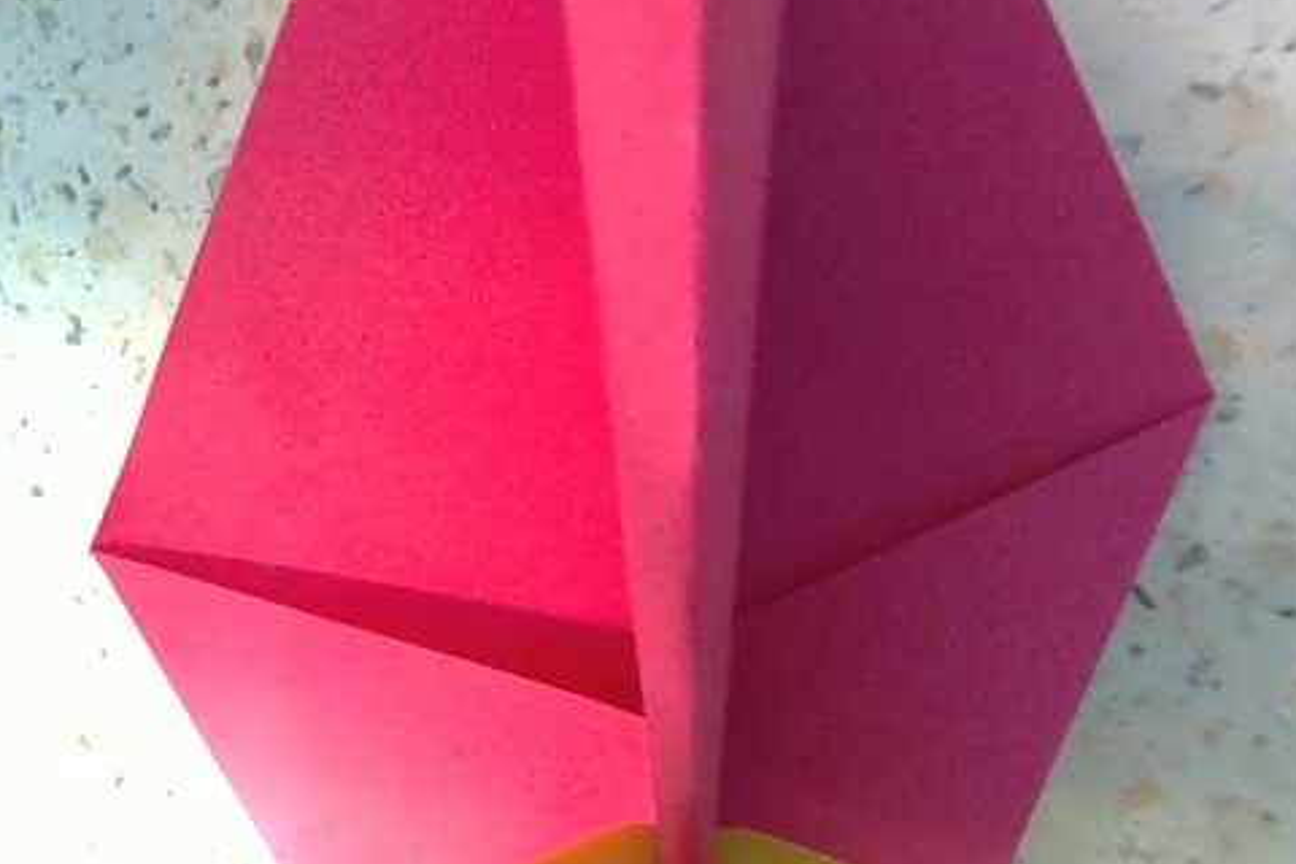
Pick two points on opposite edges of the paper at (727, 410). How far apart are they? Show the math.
True size ≈ 8.3 cm
Endpoints: (210, 224), (1137, 559)
Apparent size = √((1137 − 210)² + (559 − 224)²) = 986 px
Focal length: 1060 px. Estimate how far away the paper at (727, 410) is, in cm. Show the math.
Distance from the camera = focal length × true size ÷ apparent size = 1060 × 8.3 ÷ 986 = 8.9 cm
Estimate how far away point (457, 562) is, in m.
0.095
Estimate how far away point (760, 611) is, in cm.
8.8
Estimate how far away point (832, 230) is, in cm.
8.4
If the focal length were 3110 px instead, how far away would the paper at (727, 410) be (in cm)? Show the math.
Distance from the camera = focal length × true size ÷ apparent size = 3110 × 8.3 ÷ 986 = 26.2 cm
